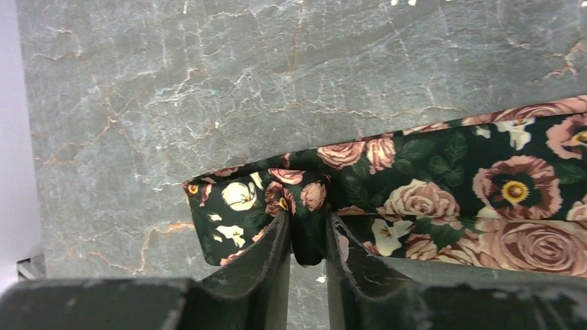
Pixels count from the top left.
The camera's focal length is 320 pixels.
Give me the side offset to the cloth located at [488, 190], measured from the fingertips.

6.0 centimeters right

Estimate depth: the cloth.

10.6 centimeters

